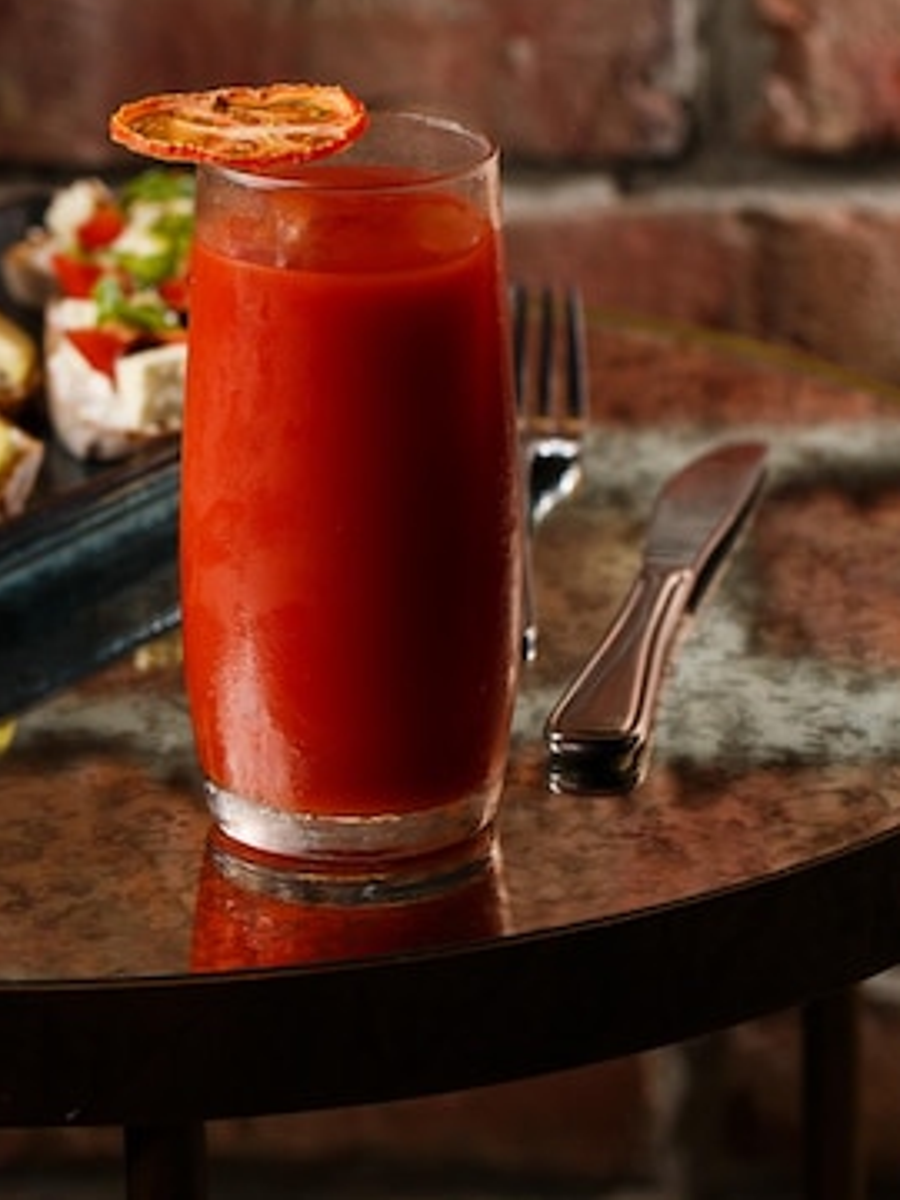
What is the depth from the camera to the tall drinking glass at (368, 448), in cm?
90.9
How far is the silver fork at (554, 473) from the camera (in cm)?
111.3
